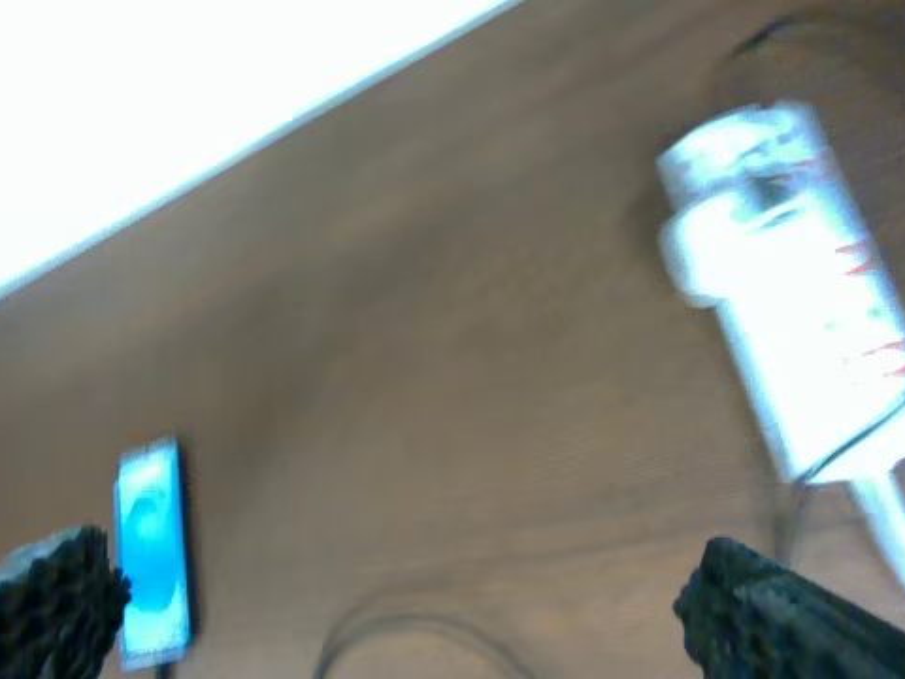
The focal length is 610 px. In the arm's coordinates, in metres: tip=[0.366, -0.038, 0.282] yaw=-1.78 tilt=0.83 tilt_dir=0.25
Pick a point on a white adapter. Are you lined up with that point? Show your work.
White adapter: at (766, 244)
Going straight down, the gripper lands at: (635, 536)
Offset right in the image ≈ 0.082 m
Offset up in the image ≈ 0.141 m
Image right, in the arm's axes = (cos(yaw), sin(yaw)) = (cos(-1.78), sin(-1.78)) = (-0.208, -0.978)
Image up, in the arm's axes = (-sin(yaw), cos(yaw)) = (0.978, -0.208)
Move = offset right · image right + offset up · image up = 0.082 · (-0.208, -0.978) + 0.141 · (0.978, -0.208) = (0.121, -0.110) m
Target = tip + move = (0.366, -0.038) + (0.121, -0.110) = (0.487, -0.148) m
Distance to move = √(0.121² + (-0.110)²) = 0.164 m
Lined up (within 0.02 m)? 0.164 ≥ 0.02, so no
